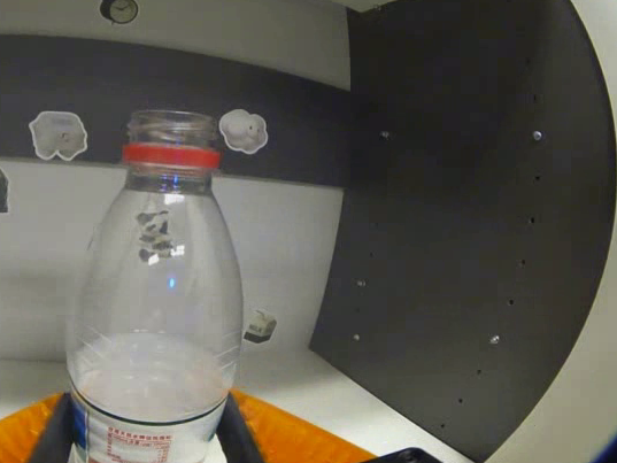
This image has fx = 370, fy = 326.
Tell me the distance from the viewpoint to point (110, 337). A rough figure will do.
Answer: Close to 8 cm.
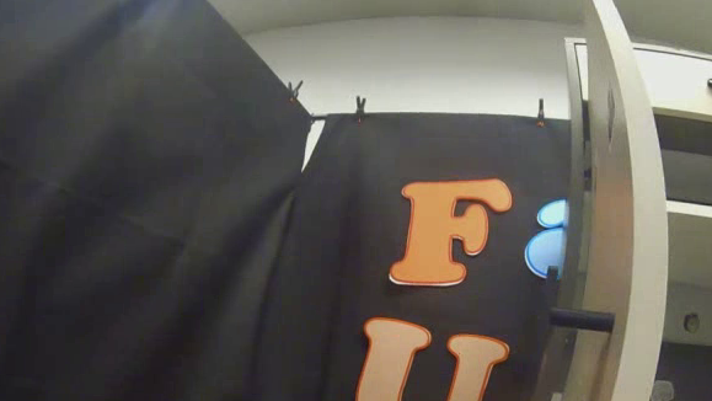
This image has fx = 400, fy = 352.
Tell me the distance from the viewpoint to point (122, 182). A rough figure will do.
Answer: Close to 55 cm.
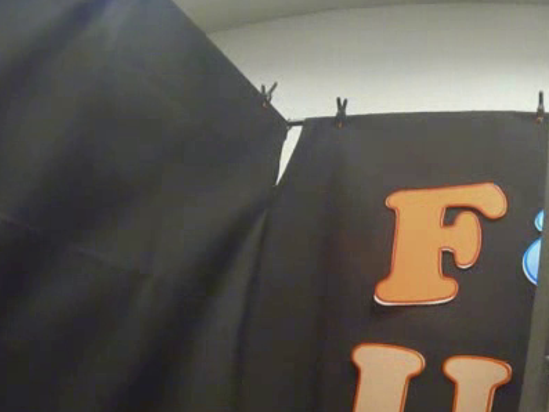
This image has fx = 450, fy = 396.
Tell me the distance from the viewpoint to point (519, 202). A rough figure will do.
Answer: Close to 79 cm.
